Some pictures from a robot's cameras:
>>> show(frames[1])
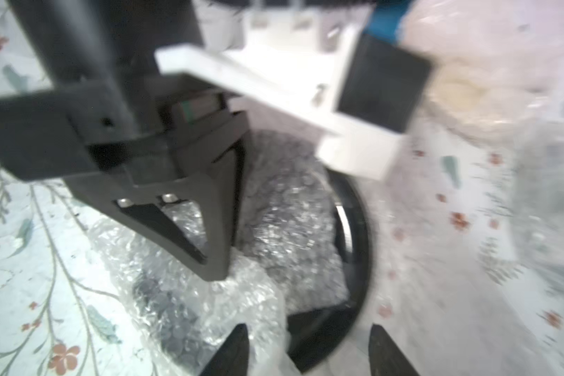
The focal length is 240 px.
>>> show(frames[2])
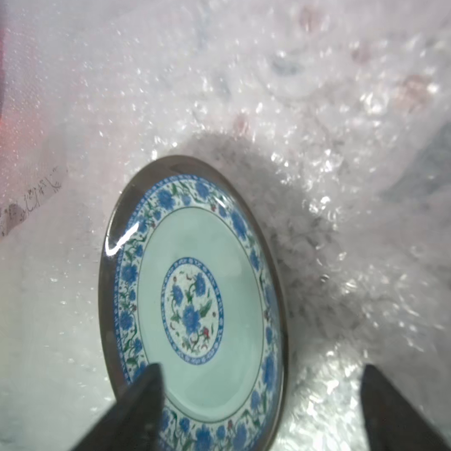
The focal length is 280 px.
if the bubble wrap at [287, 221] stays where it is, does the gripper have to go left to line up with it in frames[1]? yep
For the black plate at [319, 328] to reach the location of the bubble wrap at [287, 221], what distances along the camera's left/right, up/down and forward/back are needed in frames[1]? 2.4 cm to the left; 7.0 cm up; 1.5 cm forward
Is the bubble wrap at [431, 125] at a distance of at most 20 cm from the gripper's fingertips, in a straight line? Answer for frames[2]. yep
